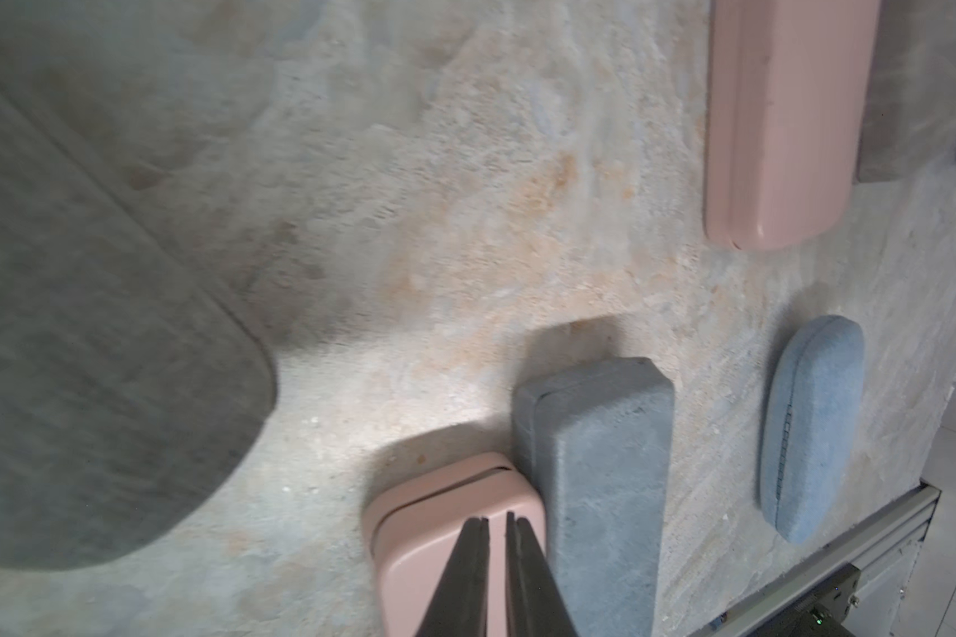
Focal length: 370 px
Is the arm lined up on the grey felt case near (594, 414), give or take 5 centimeters? Reply YES or NO.
YES.
How close are the fingertips to the pink case near (795, 16), distance-wise? Reply in plain English.
19.5 centimeters from the fingertips.
what's the forward distance to the grey felt case near (594, 414) from the fingertips along the approach axis
Reply in plain English.
Approx. 4.9 centimeters.
